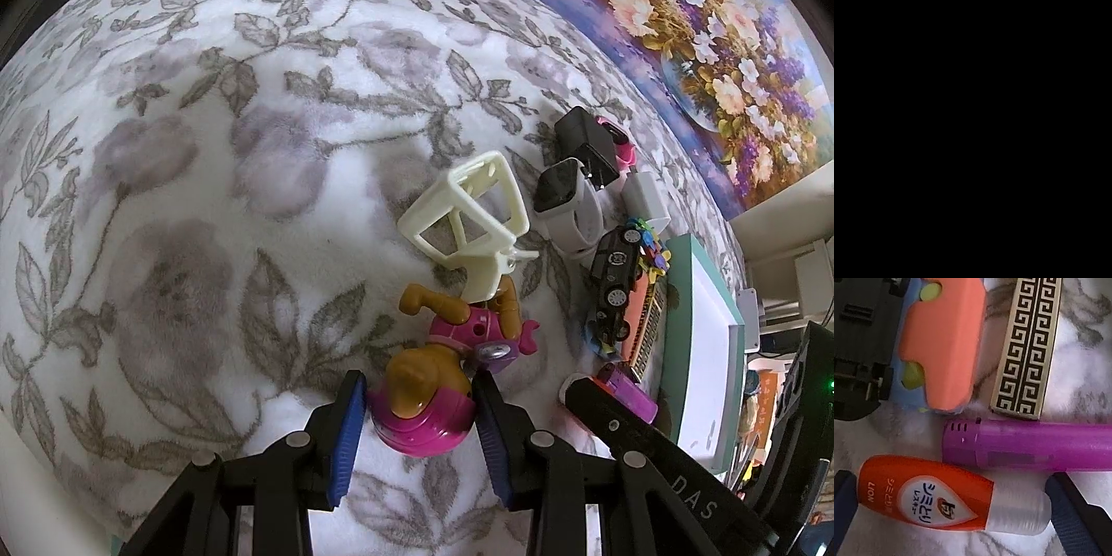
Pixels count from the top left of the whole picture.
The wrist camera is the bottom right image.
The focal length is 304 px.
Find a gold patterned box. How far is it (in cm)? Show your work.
Position in the image: (1030, 331)
Endpoints: (1007, 326), (1055, 336)
Size in the image = √((1055 - 1007)² + (336 - 326)²) = 49 px
Actual size ≈ 2.0 cm
Distance = focal length × actual size / size in the image = 304 × 2.0 / 49 = 12.4 cm
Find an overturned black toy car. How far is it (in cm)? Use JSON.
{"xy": [854, 331], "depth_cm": 10.9}
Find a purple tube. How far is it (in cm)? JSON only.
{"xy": [1042, 445], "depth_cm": 10.8}
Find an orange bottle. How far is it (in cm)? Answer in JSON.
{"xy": [943, 502], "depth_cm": 10.2}
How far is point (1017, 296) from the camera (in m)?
0.12
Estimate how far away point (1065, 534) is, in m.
0.09
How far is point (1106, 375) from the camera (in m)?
0.12
